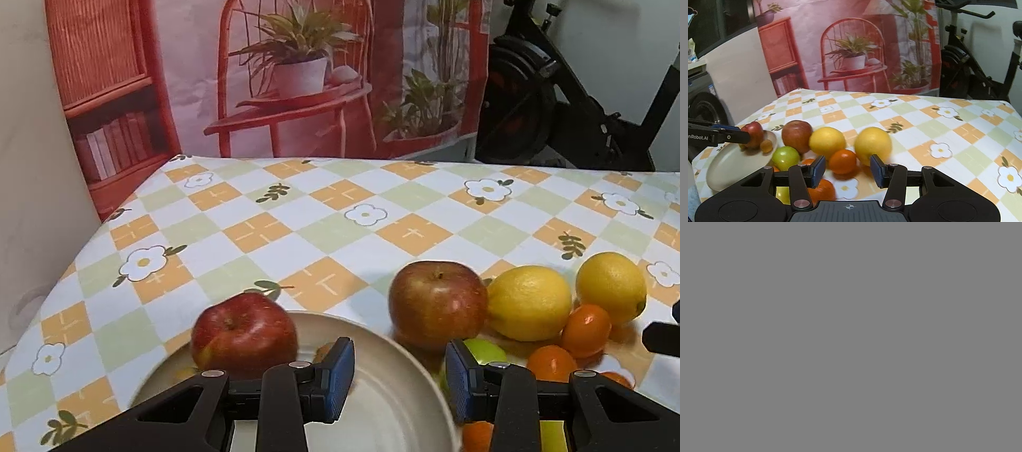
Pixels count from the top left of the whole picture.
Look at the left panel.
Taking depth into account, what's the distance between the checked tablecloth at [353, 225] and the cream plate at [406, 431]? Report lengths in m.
Estimated: 0.230 m.

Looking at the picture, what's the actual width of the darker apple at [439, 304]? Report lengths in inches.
Around 2.5 in across.

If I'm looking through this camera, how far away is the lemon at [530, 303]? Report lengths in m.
Close to 0.257 m.

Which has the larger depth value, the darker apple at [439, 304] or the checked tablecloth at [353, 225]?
It would be the checked tablecloth.

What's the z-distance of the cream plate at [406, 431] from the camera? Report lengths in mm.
I'd say 218 mm.

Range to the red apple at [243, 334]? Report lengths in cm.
That's 20.6 cm.

